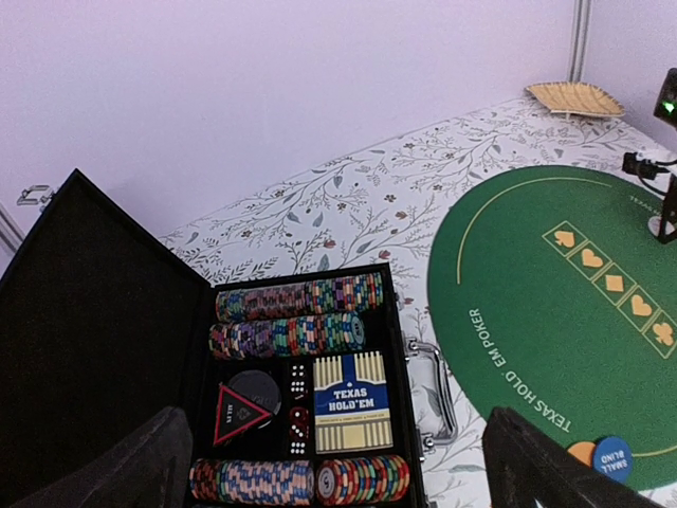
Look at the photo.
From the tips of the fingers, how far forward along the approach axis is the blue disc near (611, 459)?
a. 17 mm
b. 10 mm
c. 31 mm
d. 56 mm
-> d
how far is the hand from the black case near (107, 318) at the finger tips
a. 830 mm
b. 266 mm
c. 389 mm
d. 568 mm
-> b
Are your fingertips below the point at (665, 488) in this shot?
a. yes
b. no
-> b
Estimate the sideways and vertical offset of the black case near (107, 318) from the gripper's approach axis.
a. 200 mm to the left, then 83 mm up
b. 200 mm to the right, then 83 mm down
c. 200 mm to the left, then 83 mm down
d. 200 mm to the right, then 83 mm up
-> c
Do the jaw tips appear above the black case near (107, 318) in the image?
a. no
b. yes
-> a
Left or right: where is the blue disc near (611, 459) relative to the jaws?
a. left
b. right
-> b
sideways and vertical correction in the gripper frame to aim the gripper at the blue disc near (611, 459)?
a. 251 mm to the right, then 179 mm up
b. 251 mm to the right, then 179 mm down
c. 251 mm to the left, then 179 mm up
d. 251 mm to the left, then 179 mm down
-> b
